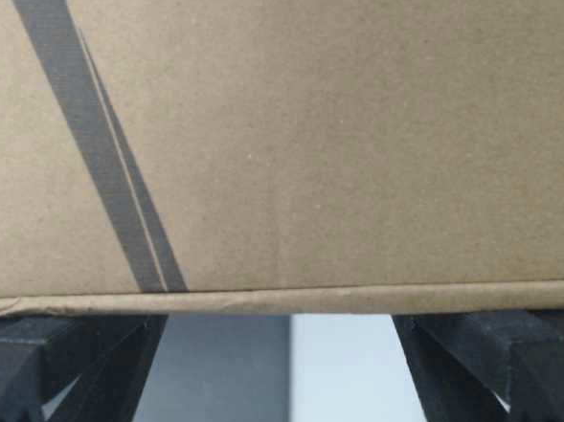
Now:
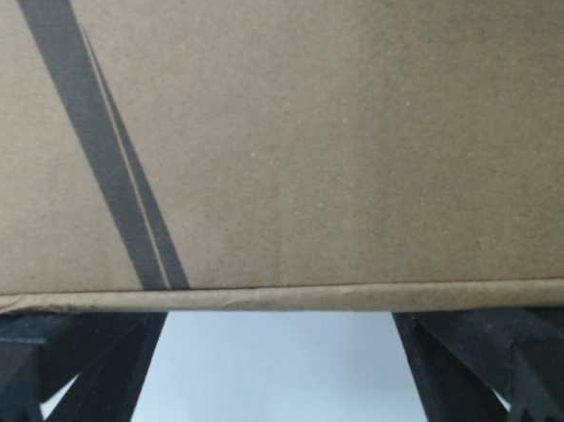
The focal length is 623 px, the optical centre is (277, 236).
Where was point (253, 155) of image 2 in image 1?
moved
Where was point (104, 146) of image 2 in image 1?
moved
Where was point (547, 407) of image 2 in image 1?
on the gripper
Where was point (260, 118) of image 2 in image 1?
moved
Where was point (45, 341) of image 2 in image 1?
on the gripper
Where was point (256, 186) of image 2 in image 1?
moved
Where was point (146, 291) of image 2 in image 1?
moved
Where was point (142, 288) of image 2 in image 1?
moved
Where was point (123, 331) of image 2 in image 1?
on the gripper
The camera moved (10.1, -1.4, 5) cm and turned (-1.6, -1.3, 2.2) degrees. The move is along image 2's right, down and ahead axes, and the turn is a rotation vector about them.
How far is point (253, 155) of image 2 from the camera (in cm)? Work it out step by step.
Match in image 1: it moved, so can't triangulate
Estimated depth ≈ 8.7 cm
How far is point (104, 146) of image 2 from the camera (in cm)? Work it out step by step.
Match in image 1: it moved, so can't triangulate
Estimated depth ≈ 8.7 cm
